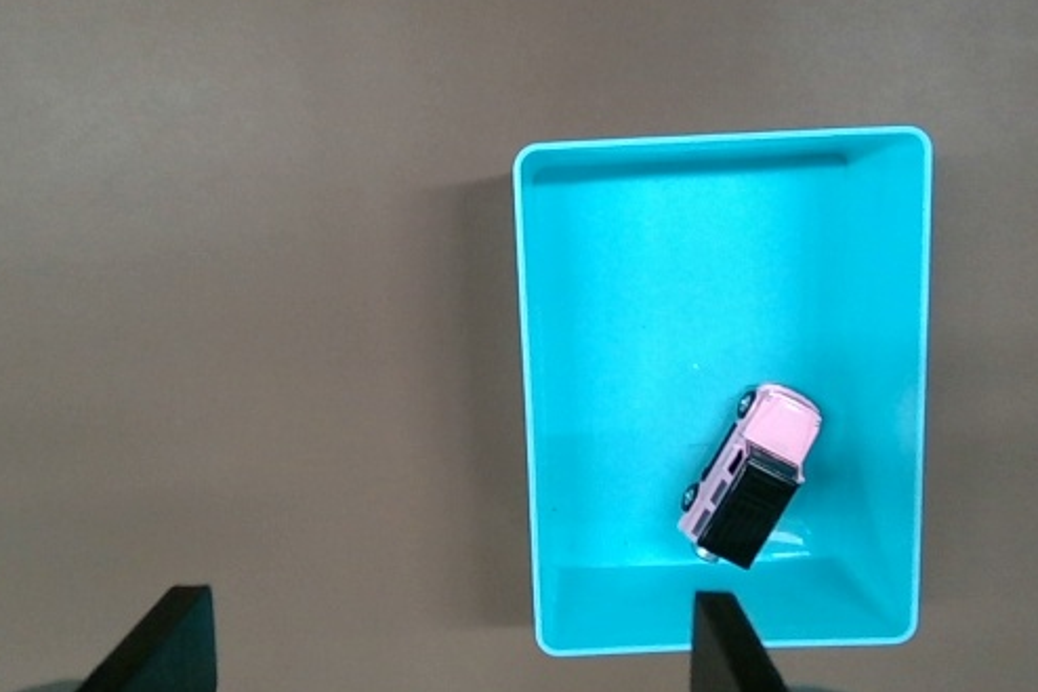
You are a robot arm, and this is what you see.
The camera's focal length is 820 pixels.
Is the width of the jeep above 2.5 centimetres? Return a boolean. True
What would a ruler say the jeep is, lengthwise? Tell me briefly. The real-world length of the jeep comes to approximately 12.7 centimetres.
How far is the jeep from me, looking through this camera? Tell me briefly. In camera coordinates, the jeep has a depth of 52.9 centimetres.
